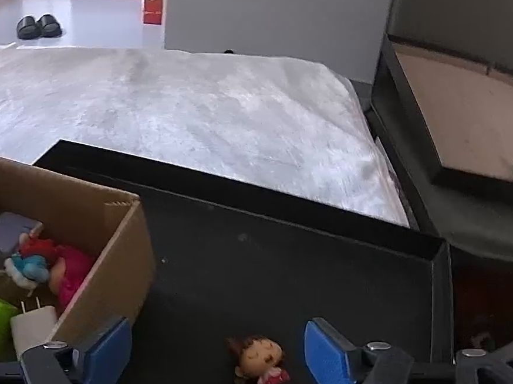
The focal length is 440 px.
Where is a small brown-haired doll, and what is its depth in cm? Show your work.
Position in the image: (258, 356)
Edges: (234, 368), (282, 359)
Size in pixels = sqrt((282 - 234)**2 + (368 - 359)**2) = 49 px
True size ~ 3.3 cm
Depth = focal length * true size / size in pixels = 440 * 3.3 / 49 = 29.6 cm
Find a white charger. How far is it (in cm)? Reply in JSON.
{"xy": [33, 326], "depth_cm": 28.0}
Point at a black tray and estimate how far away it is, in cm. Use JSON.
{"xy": [249, 258], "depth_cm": 37.9}
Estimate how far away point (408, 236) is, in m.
0.378
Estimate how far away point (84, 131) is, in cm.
53.3
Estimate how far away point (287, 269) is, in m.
0.373
